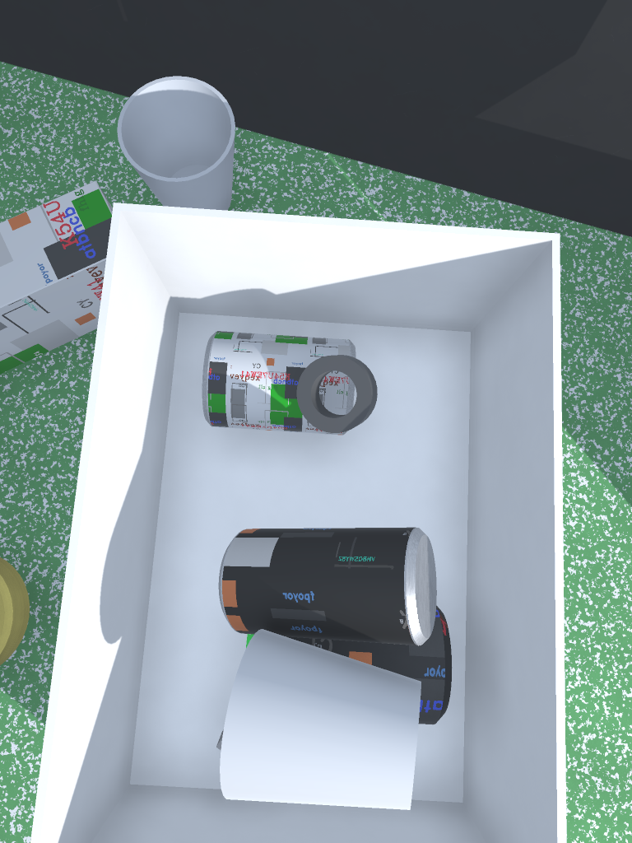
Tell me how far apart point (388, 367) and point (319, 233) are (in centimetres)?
17.3

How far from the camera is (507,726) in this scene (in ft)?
1.19

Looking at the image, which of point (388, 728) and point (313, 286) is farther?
point (313, 286)

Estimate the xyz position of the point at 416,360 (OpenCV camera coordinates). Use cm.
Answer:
(8.6, -5.2, 50.2)

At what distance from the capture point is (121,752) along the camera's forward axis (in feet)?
1.35

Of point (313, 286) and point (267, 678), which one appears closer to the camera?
point (267, 678)

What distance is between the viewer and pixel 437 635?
0.39m

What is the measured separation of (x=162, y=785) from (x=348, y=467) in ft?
0.91

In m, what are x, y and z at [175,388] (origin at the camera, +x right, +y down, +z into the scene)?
(-0.117, -0.028, 0.492)

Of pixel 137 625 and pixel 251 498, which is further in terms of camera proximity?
pixel 251 498

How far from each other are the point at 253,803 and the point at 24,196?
1.735 ft

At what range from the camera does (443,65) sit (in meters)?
0.71

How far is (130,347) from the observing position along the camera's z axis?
37.4 centimetres

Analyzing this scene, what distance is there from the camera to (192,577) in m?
0.47

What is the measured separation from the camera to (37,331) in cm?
45.8

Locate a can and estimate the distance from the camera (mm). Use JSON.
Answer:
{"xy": [332, 584], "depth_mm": 328}

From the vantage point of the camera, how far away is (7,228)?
0.41m

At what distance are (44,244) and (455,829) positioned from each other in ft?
1.63
